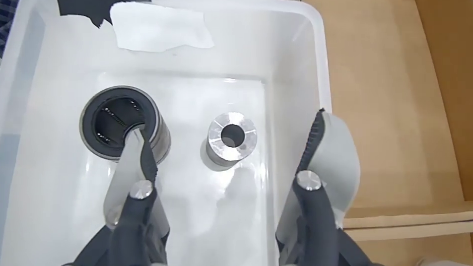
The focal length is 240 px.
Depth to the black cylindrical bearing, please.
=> 0.164 m
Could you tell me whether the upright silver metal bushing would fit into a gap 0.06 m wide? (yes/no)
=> Yes
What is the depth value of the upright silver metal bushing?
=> 0.182 m
